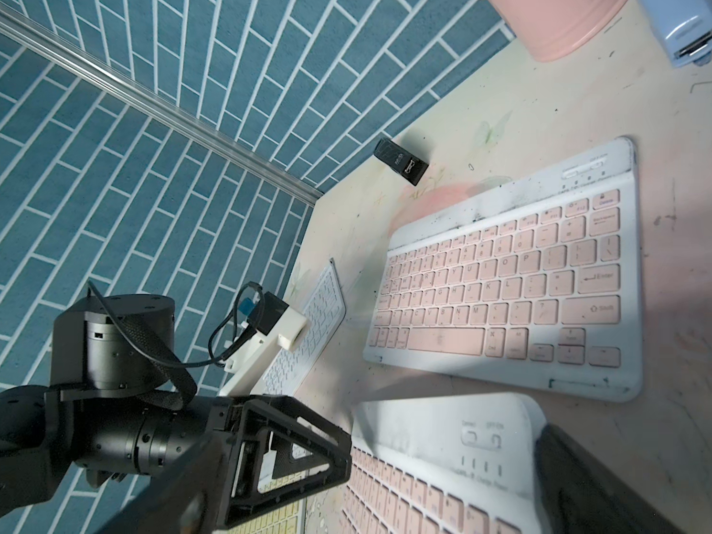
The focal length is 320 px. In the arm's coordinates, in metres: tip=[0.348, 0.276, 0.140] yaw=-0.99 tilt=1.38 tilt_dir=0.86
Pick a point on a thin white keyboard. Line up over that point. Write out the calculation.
Thin white keyboard: at (324, 308)
Where the gripper would land: (594, 497)
Gap right in the image: about -0.274 m
Gap up in the image: about 0.250 m
Image right, in the arm's axes = (cos(yaw), sin(yaw)) = (cos(-0.99), sin(-0.99)) = (0.549, -0.836)
Image up, in the arm's axes = (-sin(yaw), cos(yaw)) = (0.836, 0.549)
Move = gap right * image right + gap up * image up = -0.274 * (0.549, -0.836) + 0.250 * (0.836, 0.549) = (0.059, 0.366) m
Goal = tip + move = (0.348, 0.276) + (0.059, 0.366) = (0.407, 0.642) m
Length of the move = sqrt(0.059^2 + 0.366^2) = 0.371 m
Lined up before the move (within 0.02 m)? 0.371 >= 0.02, so no
